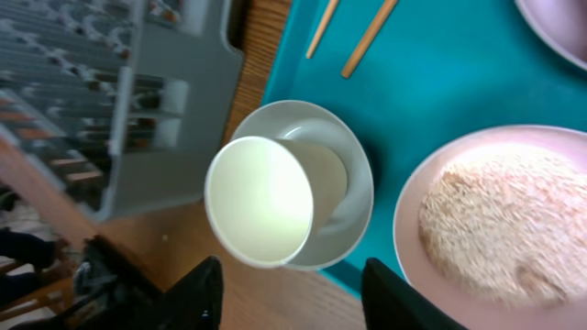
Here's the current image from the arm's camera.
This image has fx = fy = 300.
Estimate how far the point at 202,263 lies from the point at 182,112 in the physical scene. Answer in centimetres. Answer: 18.5
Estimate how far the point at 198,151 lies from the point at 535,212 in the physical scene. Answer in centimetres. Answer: 25.8
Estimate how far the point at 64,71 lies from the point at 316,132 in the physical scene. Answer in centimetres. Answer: 37.0
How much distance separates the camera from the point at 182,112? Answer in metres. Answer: 0.246
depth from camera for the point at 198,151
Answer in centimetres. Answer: 28.3
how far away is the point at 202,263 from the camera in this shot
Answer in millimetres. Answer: 87
